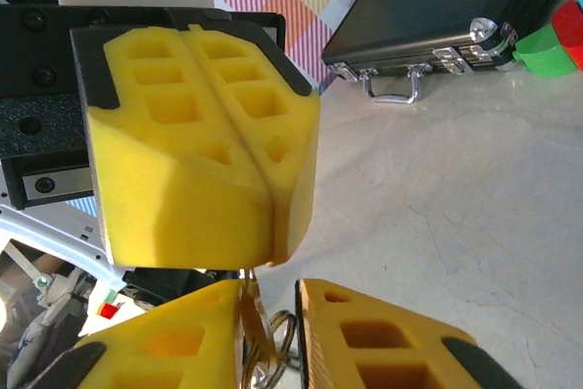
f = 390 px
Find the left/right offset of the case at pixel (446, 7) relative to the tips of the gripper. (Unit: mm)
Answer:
Probably 184 mm right.
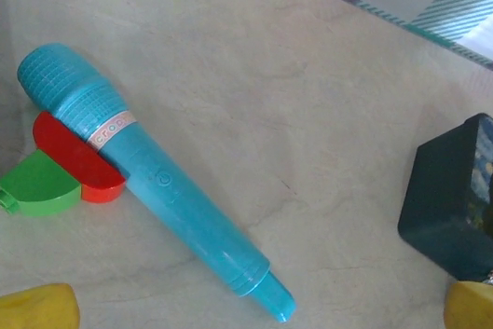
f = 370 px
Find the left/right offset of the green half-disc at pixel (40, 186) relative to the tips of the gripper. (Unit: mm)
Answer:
Probably 121 mm left.
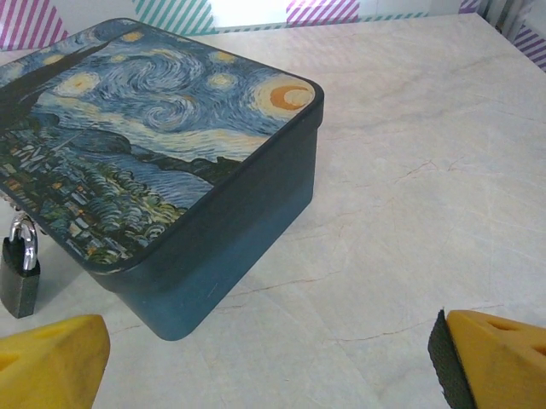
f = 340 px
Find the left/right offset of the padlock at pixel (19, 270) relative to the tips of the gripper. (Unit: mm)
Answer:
Probably 123 mm left.
